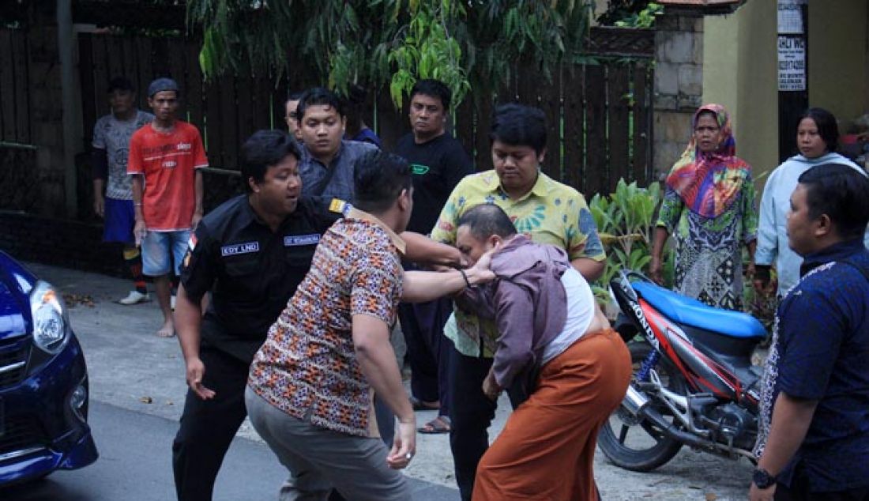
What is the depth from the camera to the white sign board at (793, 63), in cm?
925.0
